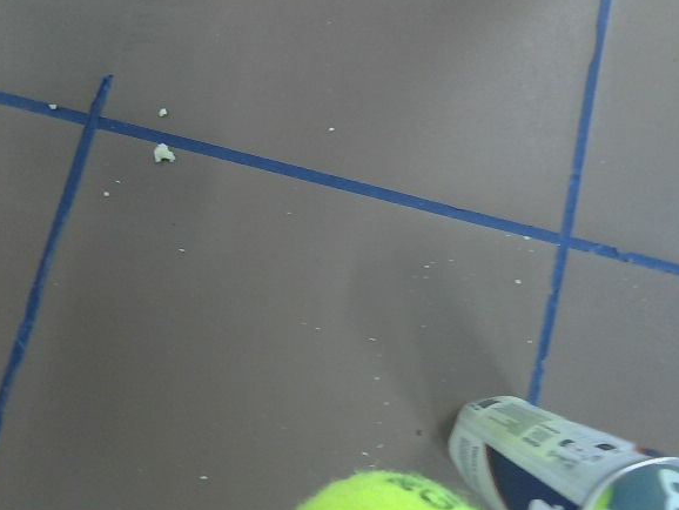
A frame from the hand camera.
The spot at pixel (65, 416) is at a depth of 414 millimetres.
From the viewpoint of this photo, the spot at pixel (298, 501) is 424 millimetres away.
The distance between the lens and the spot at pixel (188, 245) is 434 millimetres.
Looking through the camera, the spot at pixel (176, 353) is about 426 millimetres away.
